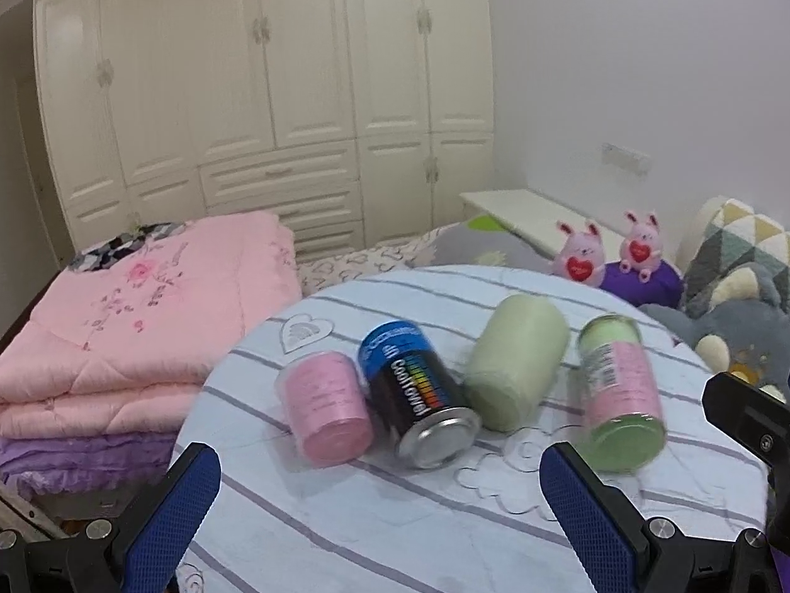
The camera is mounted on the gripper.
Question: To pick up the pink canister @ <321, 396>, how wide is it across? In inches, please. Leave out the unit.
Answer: 2.3

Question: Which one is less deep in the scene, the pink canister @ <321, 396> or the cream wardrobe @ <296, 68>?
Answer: pink canister

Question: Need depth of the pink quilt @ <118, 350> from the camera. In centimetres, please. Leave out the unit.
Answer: 70.6

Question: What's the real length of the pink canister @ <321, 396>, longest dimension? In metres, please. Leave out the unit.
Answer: 0.087

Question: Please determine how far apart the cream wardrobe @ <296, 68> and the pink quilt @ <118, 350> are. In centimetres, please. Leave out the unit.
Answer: 153.9

